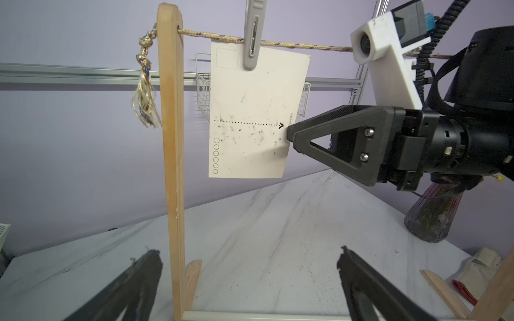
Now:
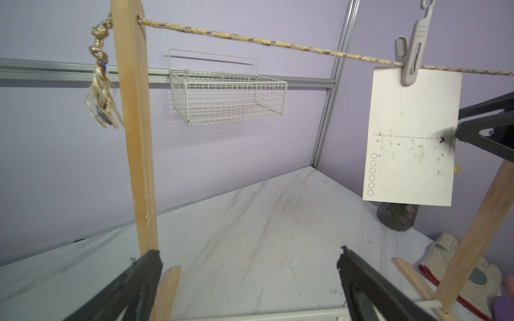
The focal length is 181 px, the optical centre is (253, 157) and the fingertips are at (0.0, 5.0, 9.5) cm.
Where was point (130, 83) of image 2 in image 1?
[169, 86]
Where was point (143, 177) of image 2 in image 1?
[177, 172]
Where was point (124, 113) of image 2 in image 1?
[163, 114]
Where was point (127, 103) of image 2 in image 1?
[166, 105]
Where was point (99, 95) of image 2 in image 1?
[143, 98]
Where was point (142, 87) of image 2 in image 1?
[178, 90]
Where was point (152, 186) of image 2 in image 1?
[183, 181]
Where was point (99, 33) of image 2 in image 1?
[145, 43]
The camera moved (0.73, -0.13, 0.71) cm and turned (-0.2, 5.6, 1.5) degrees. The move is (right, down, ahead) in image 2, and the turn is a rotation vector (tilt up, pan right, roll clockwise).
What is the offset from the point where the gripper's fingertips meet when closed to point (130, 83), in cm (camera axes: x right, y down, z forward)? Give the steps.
Match in image 1: (169, 86)
Lens distortion: small
With the camera's turn undone = (169, 86) rotated by (0.2, -5.6, -1.5) degrees = (144, 84)
Parallax in x = 144 − 130 = 14 px
Pixels from centre = 144 − 253 = -109 px
Depth = (focal length × move right − pixels from centre × move ahead) ÷ parallax = (181 × 0.73 − (-109) × 0.71) ÷ 14 = (132.13 − (-77.39)) ÷ 14 = 209.52 ÷ 14 = 15.0 cm
Right of the camera ≈ -10.2 cm
Down from the camera ≈ -5.8 cm
From the fingertips = (right, down, depth) − fingertips = (-10.2, -5.8, 15.0) − (0.0, 5.0, 9.5) = (-10.2, -10.8, 5.5) cm
Between the fingers? no
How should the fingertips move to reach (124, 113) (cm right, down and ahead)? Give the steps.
Match in image 1: (163, 114)
Lens distortion: small
With the camera's turn undone = (163, 114) rotated by (0.2, -5.6, -1.5) degrees = (138, 114)
Parallax in x = 138 − 124 = 14 px
Pixels from centre = 138 − 253 = -115 px
Depth = (focal length × move right − pixels from centre × move ahead) ÷ parallax = (181 × 0.73 − (-115) × 0.71) ÷ 14 = (132.13 − (-81.65)) ÷ 14 = 213.78 ÷ 14 = 15.3 cm
Right of the camera ≈ -10.9 cm
Down from the camera ≈ -3.5 cm
From the fingertips = (right, down, depth) − fingertips = (-10.9, -3.5, 15.3) − (0.0, 5.0, 9.5) = (-10.9, -8.5, 5.8) cm
Between the fingers? no
